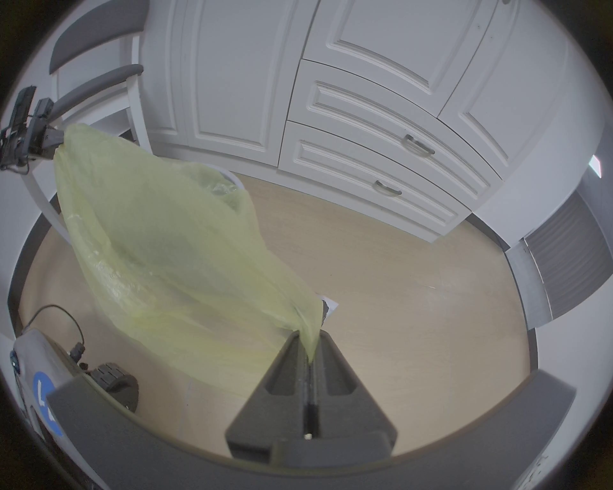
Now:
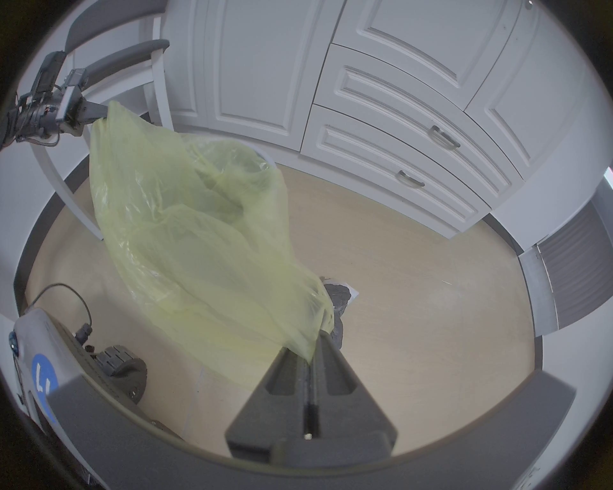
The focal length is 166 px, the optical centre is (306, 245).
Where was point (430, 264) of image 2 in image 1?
[412, 270]
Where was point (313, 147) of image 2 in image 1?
[290, 162]
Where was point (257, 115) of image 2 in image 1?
[234, 133]
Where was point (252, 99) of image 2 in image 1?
[229, 117]
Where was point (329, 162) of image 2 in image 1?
[307, 176]
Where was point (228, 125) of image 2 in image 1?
[207, 143]
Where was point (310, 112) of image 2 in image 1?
[284, 128]
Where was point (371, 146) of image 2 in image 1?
[346, 159]
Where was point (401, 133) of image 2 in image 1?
[375, 144]
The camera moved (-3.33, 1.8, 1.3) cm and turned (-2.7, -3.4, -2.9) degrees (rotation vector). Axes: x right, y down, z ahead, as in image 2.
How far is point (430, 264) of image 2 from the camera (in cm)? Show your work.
Same point in image 1: (412, 270)
Lens distortion: too large to triangulate
Depth ≈ 55.3 cm
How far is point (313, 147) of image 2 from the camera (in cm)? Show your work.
Same point in image 1: (290, 162)
Lens distortion: too large to triangulate
Depth ≈ 51.8 cm
